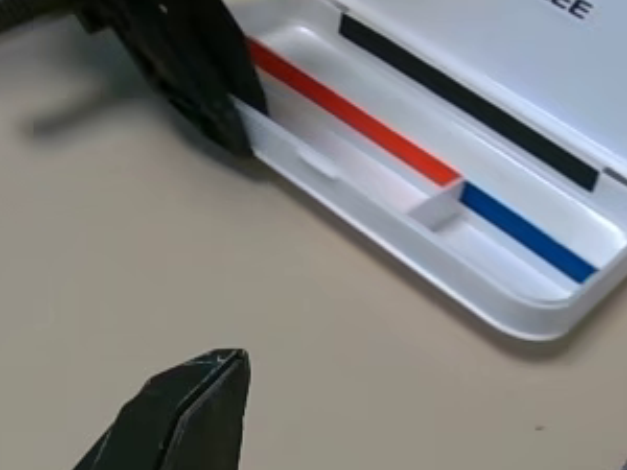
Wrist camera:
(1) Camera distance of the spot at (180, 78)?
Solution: 30.5 centimetres
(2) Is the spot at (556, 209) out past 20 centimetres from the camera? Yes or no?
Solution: Yes
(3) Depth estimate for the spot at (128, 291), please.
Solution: 26.3 centimetres
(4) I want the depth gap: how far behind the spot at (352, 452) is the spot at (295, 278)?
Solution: 4.6 centimetres
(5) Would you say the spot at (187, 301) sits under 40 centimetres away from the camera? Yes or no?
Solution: Yes
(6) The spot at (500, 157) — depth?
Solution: 32.5 centimetres
